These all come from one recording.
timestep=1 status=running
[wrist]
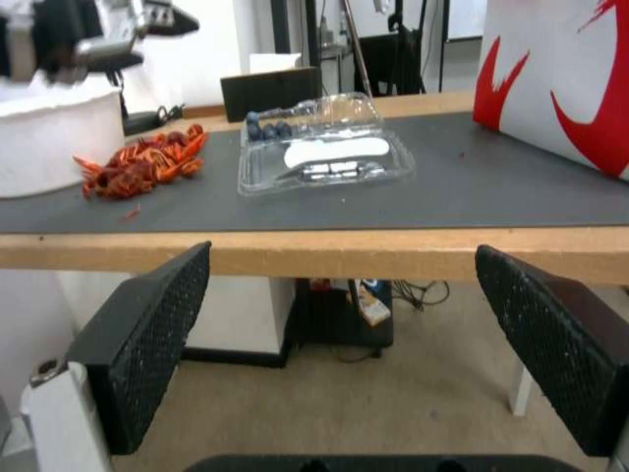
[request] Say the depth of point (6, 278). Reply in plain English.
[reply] The depth is 110.5 centimetres.
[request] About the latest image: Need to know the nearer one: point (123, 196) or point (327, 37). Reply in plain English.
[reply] Point (123, 196), I think.
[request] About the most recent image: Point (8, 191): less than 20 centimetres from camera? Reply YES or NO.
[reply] NO.
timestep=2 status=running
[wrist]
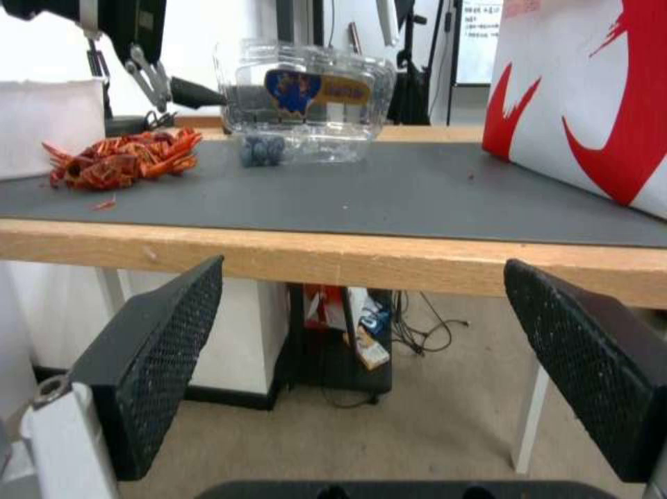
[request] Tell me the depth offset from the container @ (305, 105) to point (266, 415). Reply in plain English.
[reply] 76.3 centimetres.
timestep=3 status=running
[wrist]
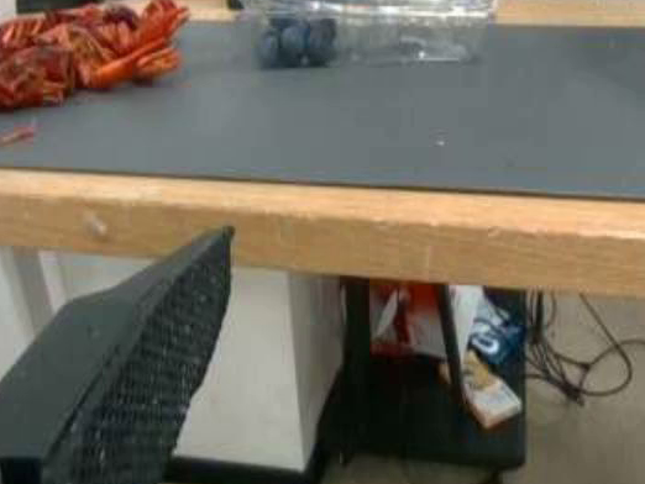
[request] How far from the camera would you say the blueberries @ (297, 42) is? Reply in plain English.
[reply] It's about 48.0 centimetres away.
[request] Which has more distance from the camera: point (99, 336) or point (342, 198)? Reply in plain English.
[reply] Point (342, 198), I'd say.
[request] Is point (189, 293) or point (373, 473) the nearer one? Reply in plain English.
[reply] Point (189, 293) is closer to the camera.
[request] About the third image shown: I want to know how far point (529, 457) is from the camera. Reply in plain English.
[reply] Maybe 124.0 centimetres.
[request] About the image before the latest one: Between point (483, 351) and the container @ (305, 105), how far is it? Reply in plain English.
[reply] About 129.8 centimetres.
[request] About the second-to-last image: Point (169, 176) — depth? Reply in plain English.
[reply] Approximately 42.9 centimetres.
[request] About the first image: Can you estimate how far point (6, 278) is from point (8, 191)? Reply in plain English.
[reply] About 93.6 centimetres, straight-line.
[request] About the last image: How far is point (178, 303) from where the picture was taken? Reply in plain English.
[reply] Looks like 10.6 centimetres.
